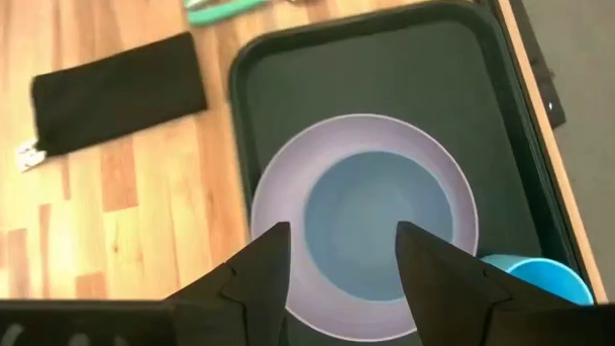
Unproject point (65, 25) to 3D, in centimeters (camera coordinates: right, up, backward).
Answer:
(-35.2, 21.3, -48.1)

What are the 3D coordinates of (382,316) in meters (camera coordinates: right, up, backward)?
(0.083, -0.159, -0.360)

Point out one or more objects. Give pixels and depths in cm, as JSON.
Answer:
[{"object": "tray", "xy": [393, 75], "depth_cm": 43.2}, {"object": "bowl", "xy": [380, 226], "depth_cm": 38.0}]

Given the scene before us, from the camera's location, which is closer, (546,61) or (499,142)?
(499,142)

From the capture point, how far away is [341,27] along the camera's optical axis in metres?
0.436

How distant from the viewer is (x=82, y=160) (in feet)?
1.447

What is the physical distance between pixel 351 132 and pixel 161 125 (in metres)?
0.255

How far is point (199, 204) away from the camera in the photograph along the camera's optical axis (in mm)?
419

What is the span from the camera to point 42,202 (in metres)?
0.434

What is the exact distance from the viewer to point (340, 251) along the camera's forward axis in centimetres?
37.5

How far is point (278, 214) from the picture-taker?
0.394 meters

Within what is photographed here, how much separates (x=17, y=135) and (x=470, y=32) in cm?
63.1

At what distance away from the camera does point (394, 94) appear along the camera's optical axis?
427 mm

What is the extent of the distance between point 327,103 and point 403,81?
104 mm

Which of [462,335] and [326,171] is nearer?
[462,335]

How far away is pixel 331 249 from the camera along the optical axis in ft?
1.222

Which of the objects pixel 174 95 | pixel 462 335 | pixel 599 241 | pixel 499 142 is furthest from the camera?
pixel 599 241

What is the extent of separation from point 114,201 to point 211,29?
0.267 m
